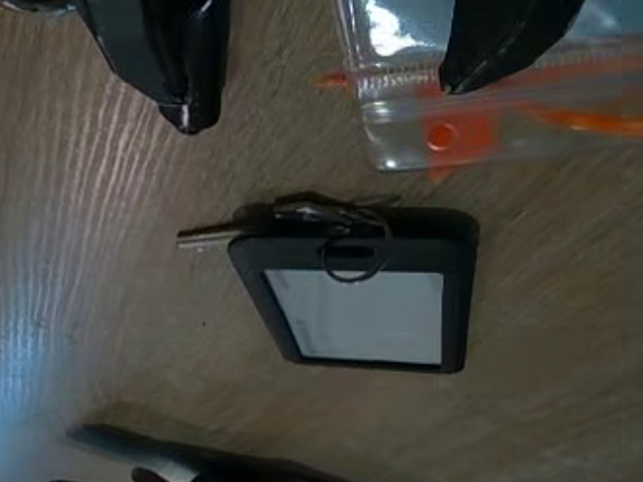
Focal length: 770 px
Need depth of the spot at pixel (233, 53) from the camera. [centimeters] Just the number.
16.1

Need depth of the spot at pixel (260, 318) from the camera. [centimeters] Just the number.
27.7

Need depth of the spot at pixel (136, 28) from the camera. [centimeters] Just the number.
8.1

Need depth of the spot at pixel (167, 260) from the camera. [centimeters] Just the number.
24.8

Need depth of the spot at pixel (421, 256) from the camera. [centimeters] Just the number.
22.0

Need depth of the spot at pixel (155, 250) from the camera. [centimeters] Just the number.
24.4

